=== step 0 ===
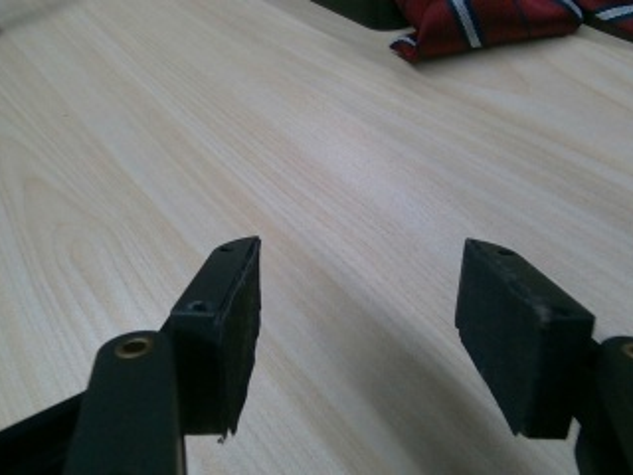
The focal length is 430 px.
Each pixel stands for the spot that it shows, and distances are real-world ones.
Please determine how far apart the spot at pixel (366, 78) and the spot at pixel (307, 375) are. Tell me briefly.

About 123 mm apart.

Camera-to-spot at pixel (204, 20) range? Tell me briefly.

224 mm from the camera.

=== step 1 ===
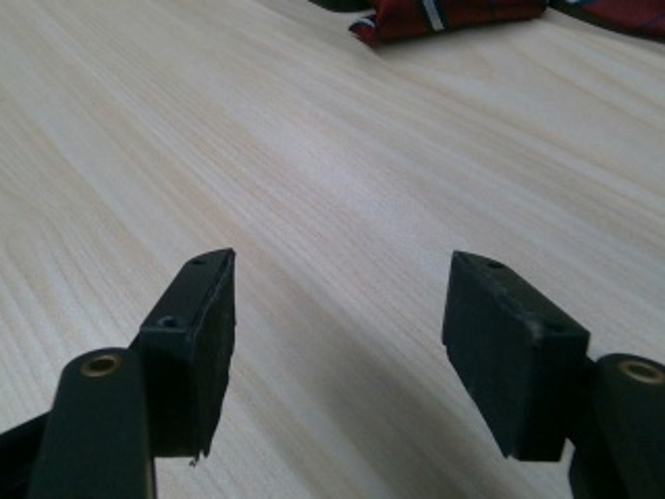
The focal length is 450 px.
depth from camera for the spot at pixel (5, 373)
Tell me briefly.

The camera is 141 mm from the spot at pixel (5, 373).

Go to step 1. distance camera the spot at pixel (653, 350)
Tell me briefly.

I'd estimate 124 mm.

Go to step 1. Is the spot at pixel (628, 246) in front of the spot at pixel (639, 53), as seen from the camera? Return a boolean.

true

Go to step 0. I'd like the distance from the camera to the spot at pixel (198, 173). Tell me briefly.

Approximately 181 mm.

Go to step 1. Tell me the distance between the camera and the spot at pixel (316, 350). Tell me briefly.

I'd estimate 134 mm.

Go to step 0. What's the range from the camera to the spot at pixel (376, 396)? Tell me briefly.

About 128 mm.

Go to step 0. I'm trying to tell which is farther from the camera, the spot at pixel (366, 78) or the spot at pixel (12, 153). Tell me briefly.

The spot at pixel (12, 153), I'd say.

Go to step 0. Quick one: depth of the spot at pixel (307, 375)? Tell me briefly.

Its depth is about 135 mm.

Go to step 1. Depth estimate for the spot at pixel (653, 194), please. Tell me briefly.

143 mm from the camera.

